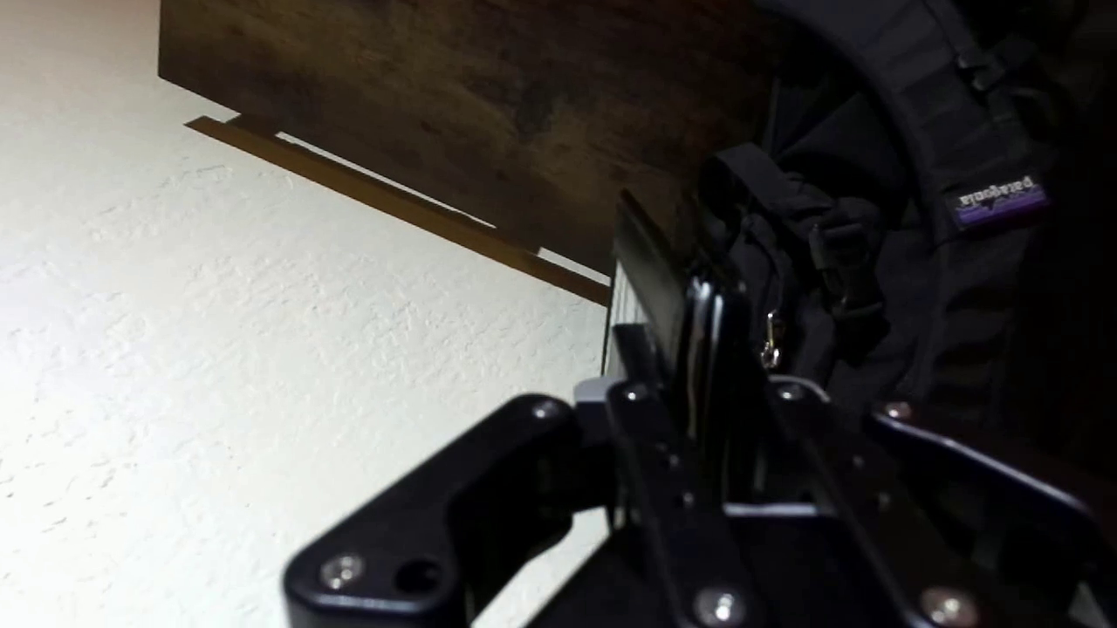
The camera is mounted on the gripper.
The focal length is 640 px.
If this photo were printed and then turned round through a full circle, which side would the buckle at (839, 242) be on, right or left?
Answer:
Right.
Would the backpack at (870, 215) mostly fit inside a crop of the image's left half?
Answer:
No.
